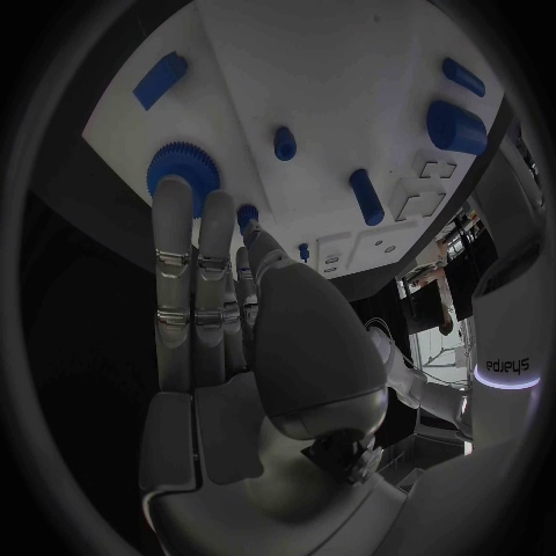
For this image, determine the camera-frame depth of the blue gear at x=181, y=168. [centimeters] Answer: The camera is separated from the blue gear at x=181, y=168 by 8.7 cm.
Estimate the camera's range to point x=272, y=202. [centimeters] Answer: Point x=272, y=202 is at a depth of 13.0 cm.
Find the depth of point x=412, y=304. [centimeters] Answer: Point x=412, y=304 sits 124.7 cm from the camera.
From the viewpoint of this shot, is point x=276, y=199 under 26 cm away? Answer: yes
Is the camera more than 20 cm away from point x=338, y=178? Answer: no
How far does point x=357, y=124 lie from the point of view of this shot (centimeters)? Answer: Point x=357, y=124 sits 7.4 cm from the camera.
